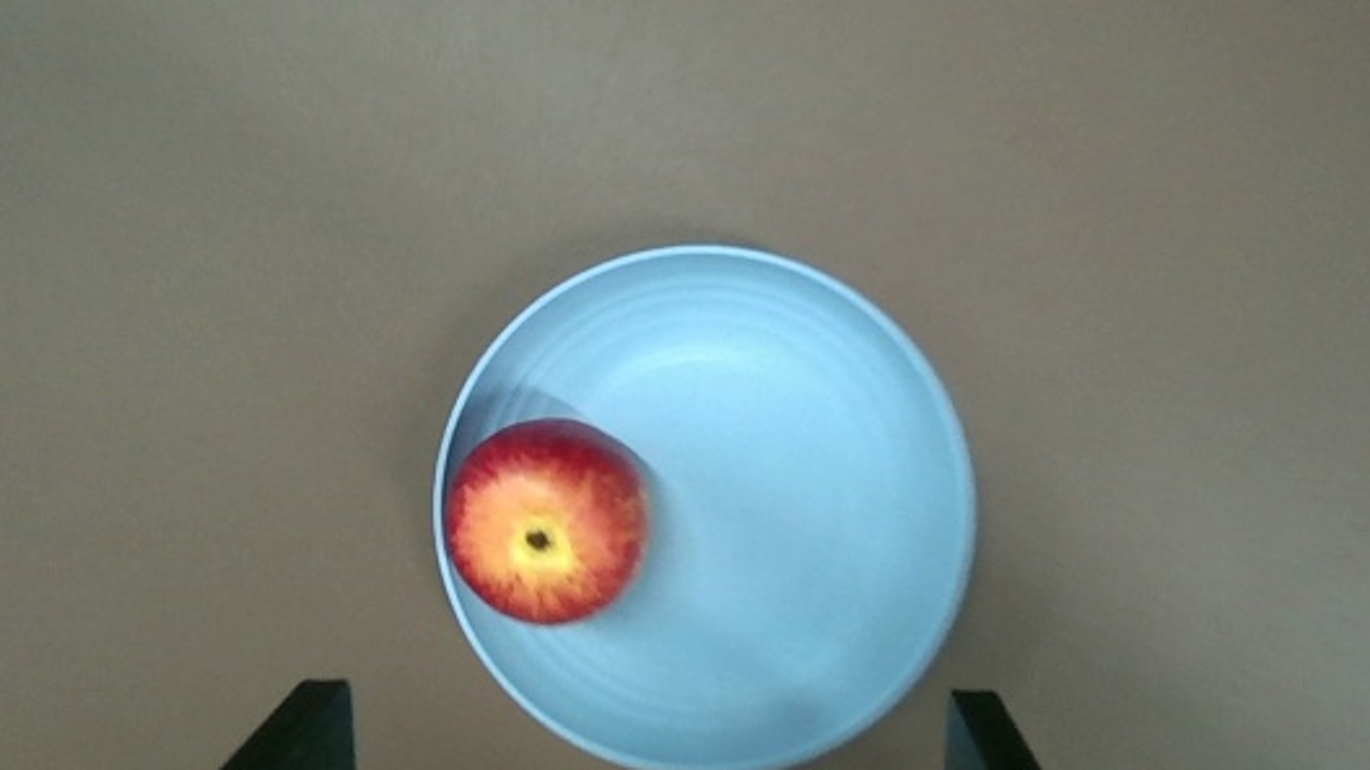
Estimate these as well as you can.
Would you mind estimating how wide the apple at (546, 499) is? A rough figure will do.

about 7 cm

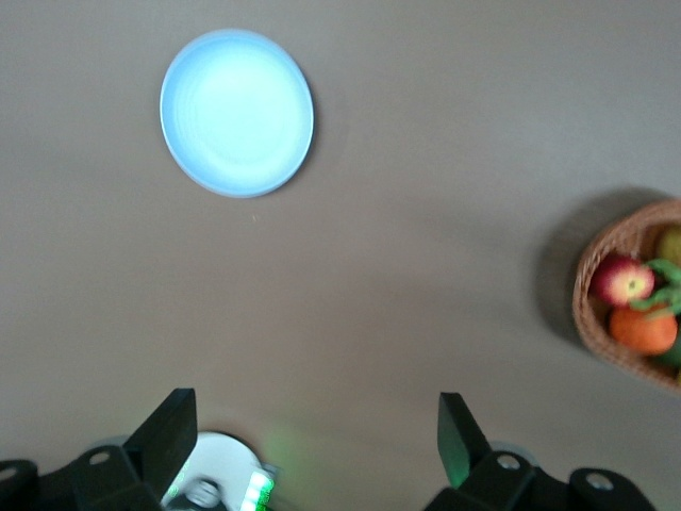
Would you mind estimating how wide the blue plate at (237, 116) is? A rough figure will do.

about 20 cm

